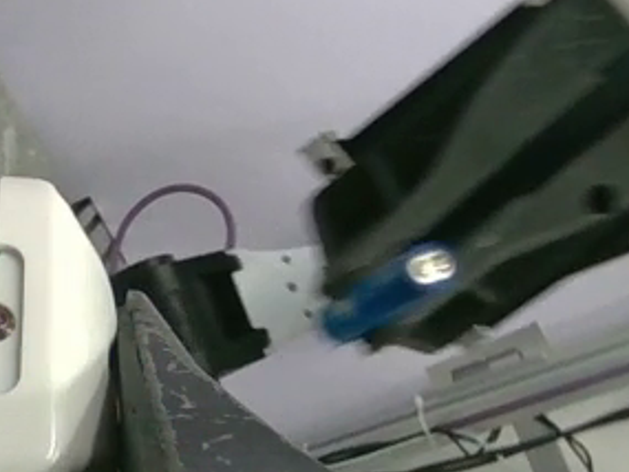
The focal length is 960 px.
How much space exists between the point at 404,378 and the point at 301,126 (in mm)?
251

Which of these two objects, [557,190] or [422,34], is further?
[422,34]

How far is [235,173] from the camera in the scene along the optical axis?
0.822m

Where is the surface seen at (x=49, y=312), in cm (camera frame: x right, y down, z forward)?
(-3.0, 0.9, 10.5)

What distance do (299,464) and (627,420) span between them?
83.8 centimetres

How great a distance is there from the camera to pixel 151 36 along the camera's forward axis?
0.784 m

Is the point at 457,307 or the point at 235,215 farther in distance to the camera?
the point at 235,215

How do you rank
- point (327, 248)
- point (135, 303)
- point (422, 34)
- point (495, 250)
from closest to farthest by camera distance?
point (135, 303) → point (495, 250) → point (327, 248) → point (422, 34)

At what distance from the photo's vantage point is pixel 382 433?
88.4 centimetres

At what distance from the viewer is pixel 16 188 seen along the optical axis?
11.4 centimetres

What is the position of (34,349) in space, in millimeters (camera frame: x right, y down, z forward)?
(-31, 13, 102)

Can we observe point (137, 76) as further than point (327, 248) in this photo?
Yes

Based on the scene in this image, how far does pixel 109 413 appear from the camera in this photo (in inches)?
4.34

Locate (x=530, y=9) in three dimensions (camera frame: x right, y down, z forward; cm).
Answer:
(5.8, -6.3, 28.1)

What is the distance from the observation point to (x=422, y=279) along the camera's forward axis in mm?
224

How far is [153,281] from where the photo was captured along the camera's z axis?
514 mm

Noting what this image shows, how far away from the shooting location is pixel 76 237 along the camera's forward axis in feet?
0.377

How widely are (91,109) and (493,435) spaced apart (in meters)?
0.447

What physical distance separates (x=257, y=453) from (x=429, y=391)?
82.7 cm

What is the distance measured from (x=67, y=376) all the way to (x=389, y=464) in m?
0.813

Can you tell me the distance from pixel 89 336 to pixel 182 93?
0.709 m

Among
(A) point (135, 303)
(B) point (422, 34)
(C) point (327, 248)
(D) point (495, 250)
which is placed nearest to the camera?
(A) point (135, 303)

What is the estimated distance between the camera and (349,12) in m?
0.783
